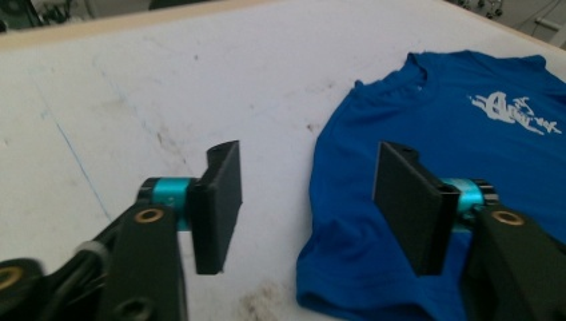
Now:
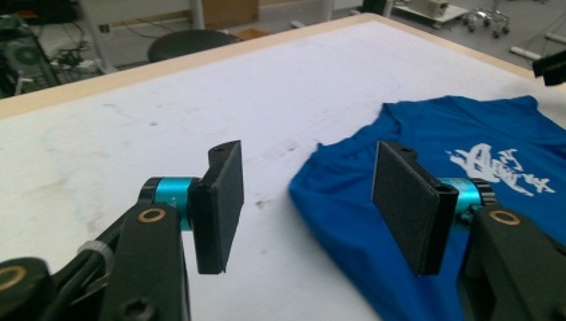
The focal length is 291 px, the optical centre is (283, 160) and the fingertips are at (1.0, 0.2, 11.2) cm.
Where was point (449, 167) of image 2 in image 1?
[471, 110]
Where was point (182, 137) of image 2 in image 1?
[225, 70]
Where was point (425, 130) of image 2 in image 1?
[448, 78]
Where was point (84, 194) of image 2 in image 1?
[145, 111]
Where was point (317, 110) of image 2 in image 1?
[348, 56]
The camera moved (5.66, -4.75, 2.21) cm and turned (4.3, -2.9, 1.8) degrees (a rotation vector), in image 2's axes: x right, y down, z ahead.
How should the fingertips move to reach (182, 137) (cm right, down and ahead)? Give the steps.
Same point in image 1: (225, 70)
Lens distortion: small
With the camera's turn undone = (225, 70) rotated by (-4.3, 2.9, -1.8) degrees = (239, 96)
Disparity in x = 239 - 182 = 57 px
Pixels from centre = 239 - 283 = -44 px
Depth = (focal length * move right - pixels from centre * move ahead) / disparity = (291 * 5.66 - (-44) * 2.21) / 57 = (1647.06 - (-97.24)) / 57 = 1744.3 / 57 = 30.6 cm
Right of the camera = (x - centre x) * depth / focal length = (182 - 283) * 30.6 / 291 = -10.6 cm
Down from the camera = (y - centre y) * depth / focal length = (137 - 160) * 30.6 / 291 = -2.4 cm
Offset = (right, down, depth) - fingertips = (-10.6, -2.4, 30.6) - (1.0, 0.2, 11.2) = (-11.6, -2.6, 19.4) cm
Would the fingertips close on that exact spot? no
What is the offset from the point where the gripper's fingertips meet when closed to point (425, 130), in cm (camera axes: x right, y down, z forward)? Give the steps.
Same point in image 1: (448, 78)
Lens distortion: small
With the camera's turn undone = (448, 78) rotated by (-4.3, 2.9, -1.8) degrees = (462, 94)
Disparity in x = 462 - 425 = 37 px
Pixels from centre = 462 - 283 = 179 px
Depth = (focal length * move right - pixels from centre * move ahead) / disparity = (291 * 5.66 - 179 * 2.21) / 37 = (1647.06 - 395.59) / 37 = 1251.47 / 37 = 33.8 cm
Right of the camera = (x - centre x) * depth / focal length = (425 - 283) * 33.8 / 291 = 16.5 cm
Down from the camera = (y - centre y) * depth / focal length = (130 - 160) * 33.8 / 291 = -3.5 cm
Offset = (right, down, depth) - fingertips = (16.5, -3.5, 33.8) - (1.0, 0.2, 11.2) = (15.5, -3.7, 22.6) cm
Would the fingertips close on that exact spot? no
